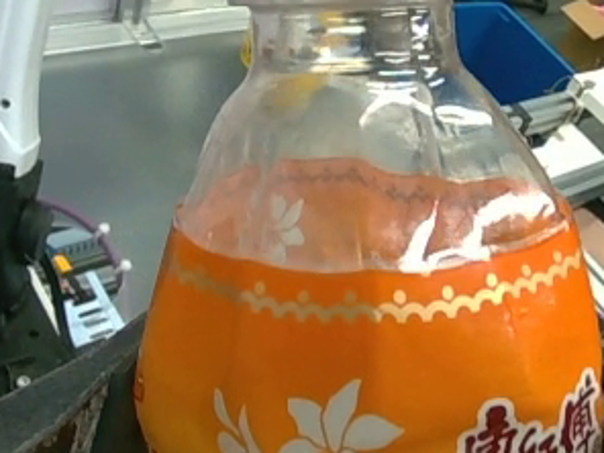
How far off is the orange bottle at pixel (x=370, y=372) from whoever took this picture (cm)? The camera is 7.9 centimetres from the orange bottle at pixel (x=370, y=372).
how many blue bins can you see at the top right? There is one blue bin.
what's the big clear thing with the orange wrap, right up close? It's a clear plastic bottle with an orange label.
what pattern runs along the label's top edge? A pale gold scalloped border with small dots runs along it.
